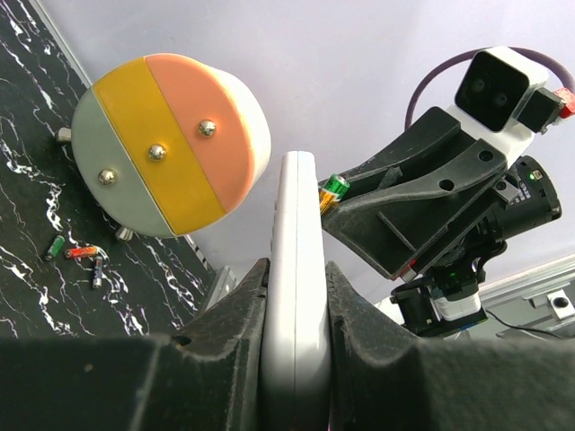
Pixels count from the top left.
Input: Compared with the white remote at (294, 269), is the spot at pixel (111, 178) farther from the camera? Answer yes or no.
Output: Yes
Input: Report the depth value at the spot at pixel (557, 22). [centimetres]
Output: Approximately 61.6 cm
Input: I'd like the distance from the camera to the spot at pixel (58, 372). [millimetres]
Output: Approximately 33 mm
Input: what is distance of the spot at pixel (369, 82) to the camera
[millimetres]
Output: Approximately 687 mm
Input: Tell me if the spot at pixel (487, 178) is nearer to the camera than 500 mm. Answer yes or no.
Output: Yes
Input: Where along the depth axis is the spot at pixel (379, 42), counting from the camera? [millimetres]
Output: Approximately 658 mm
